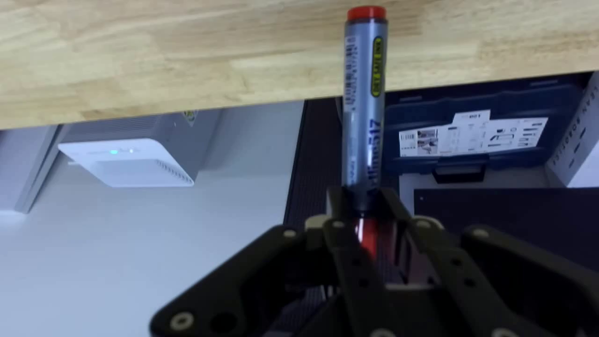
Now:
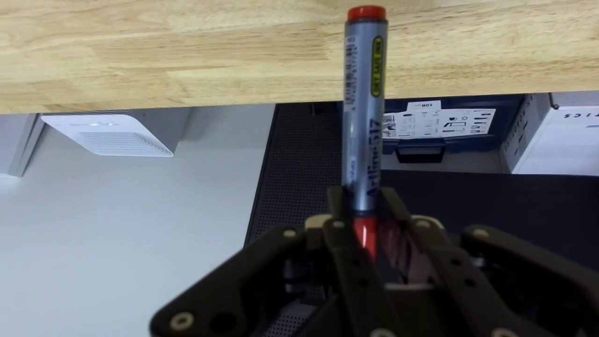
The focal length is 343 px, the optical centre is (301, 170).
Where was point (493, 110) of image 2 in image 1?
[545, 119]
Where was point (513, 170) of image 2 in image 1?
[568, 184]
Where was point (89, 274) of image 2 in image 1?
[98, 317]
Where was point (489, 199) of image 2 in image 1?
[546, 215]
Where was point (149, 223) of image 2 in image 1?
[166, 256]
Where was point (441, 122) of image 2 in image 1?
[487, 135]
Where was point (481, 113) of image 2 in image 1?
[531, 123]
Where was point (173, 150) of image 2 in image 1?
[194, 177]
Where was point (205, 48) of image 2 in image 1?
[282, 27]
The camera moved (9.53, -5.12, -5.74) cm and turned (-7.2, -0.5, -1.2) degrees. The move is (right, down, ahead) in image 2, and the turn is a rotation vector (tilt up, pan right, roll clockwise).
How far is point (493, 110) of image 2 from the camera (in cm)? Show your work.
Same point in image 1: (545, 119)
Lens distortion: small
Without the rotation = (545, 119) rotated by (7.2, 0.5, 1.2) degrees = (558, 79)
Parallax in x = 558 − 493 = 65 px
Pixels from centre = 558 − 301 = 257 px
Depth = (focal length × move right − pixels from centre × move ahead) / parallax = (343 × 9.53 − 257 × (-5.74)) / 65 = (3268.79 − (-1475.18)) / 65 = 4743.97 / 65 = 73.0 cm
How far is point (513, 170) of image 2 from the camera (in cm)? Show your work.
Same point in image 1: (568, 184)
Lens distortion: small
Without the rotation = (568, 184) rotated by (7.2, 0.5, 1.2) degrees = (573, 146)
Parallax in x = 573 − 513 = 60 px
Pixels from centre = 573 − 301 = 272 px
Depth = (focal length × move right − pixels from centre × move ahead) / parallax = (343 × 9.53 − 272 × (-5.74)) / 60 = (3268.79 − (-1561.28)) / 60 = 4830.07 / 60 = 80.5 cm
